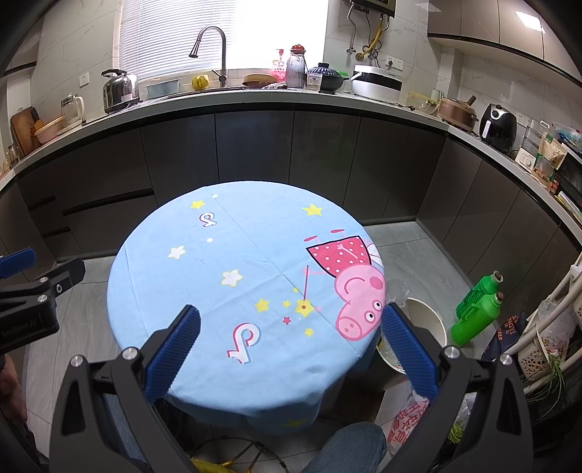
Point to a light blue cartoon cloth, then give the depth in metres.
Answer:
(233, 277), 0.378 metres

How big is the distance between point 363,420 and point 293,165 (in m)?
1.054

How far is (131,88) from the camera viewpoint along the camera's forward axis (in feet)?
2.522

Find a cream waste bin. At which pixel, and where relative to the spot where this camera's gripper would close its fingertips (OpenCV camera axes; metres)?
(431,320), offset (0.340, 0.156, 0.316)

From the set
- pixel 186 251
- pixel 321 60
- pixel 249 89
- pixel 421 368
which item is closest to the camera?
pixel 421 368

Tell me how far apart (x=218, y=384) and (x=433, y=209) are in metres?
1.619

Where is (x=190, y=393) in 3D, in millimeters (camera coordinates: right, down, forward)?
(-133, 198, 222)

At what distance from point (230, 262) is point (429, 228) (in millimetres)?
1517

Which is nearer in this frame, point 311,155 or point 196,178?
point 196,178

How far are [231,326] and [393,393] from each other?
30.98 inches

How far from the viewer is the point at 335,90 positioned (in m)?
1.103

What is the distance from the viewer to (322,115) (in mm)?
887

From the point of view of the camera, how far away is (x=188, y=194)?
56.5 cm

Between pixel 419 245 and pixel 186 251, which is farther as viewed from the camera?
pixel 419 245

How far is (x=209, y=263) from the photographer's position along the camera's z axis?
396 mm

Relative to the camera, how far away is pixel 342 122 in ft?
3.058

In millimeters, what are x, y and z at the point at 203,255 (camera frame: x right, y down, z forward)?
(-171, 27, 408)

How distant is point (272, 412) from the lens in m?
0.229

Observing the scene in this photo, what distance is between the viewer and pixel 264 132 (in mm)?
886

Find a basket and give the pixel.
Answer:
(538, 349)
